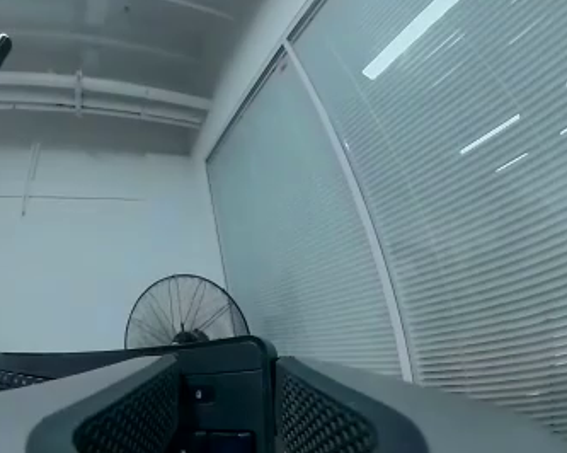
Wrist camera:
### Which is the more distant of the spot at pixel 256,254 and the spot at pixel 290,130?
The spot at pixel 256,254 is further away.

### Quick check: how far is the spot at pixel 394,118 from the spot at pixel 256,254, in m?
My estimate is 0.93 m.

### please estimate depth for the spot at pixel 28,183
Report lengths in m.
Approximately 1.24 m.

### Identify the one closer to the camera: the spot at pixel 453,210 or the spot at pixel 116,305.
I'd say the spot at pixel 453,210.

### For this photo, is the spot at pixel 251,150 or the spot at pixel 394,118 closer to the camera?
Pretty sure it's the spot at pixel 394,118.

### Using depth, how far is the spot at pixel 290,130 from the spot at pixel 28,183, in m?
They're about 1.79 m apart.

